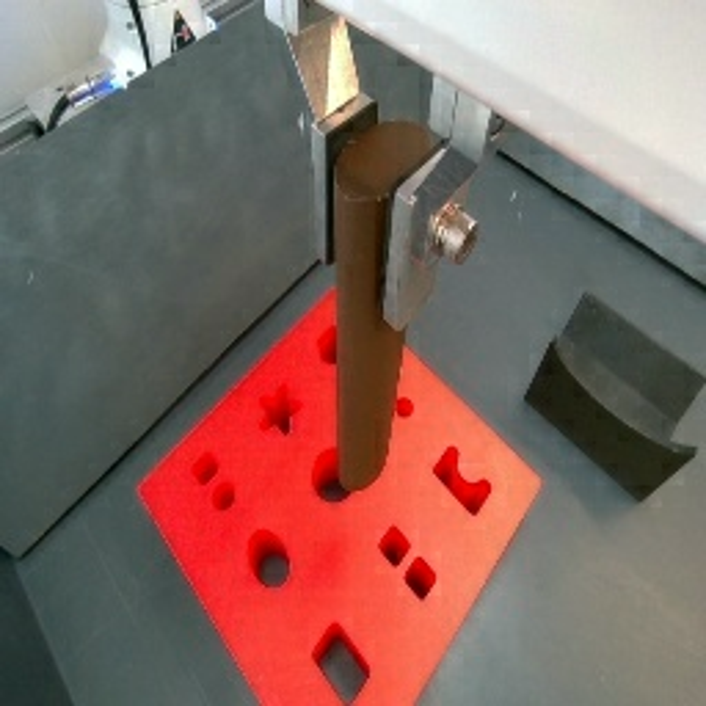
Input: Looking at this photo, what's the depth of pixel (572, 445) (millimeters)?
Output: 407
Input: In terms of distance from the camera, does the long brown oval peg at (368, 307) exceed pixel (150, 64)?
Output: No
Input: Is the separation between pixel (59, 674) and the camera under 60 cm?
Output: Yes
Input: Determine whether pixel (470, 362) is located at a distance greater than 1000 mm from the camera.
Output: No
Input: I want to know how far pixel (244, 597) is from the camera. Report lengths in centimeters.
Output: 30.8
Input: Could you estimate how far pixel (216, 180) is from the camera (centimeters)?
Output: 43.9
